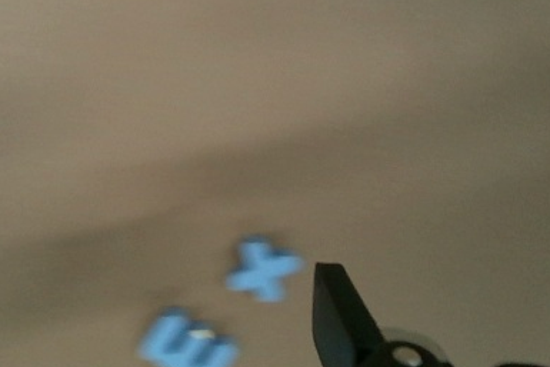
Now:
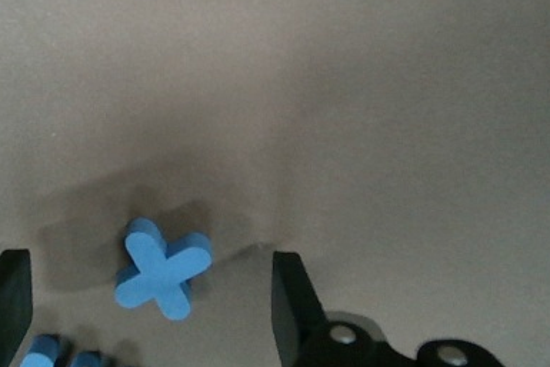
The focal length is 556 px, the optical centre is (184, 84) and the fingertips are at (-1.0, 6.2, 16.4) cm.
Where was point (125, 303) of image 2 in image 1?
[237, 286]
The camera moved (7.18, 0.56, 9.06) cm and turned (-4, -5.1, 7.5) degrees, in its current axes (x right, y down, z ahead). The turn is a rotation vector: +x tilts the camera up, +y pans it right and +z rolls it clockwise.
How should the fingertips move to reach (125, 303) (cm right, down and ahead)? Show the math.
In image 1: (237, 286)
Lens distortion: small
Corrected for the turn = (237, 286) rotated by (4, 5.1, -7.5) degrees = (309, 234)
Shift in x = 309 - 125 = 184 px
Pixels from centre = 309 - 184 = 125 px
Depth = (focal length * move right - pixels from centre * move ahead) / shift = (556 * 7.18 - 125 * 9.06) / 184 = (3992.08 - 1132.5) / 184 = 2859.58 / 184 = 15.5 cm
Right of the camera = (x - centre x) * depth / focal length = (125 - 184) * 15.5 / 556 = -1.6 cm
Down from the camera = (y - centre y) * depth / focal length = (303 - 84) * 15.5 / 556 = 6.1 cm
From the fingertips = (right, down, depth) - fingertips = (-1.6, 6.1, 15.5) - (-1.0, 6.2, 16.4) = (-0.6, -0.1, -0.9) cm
Between the fingers? yes
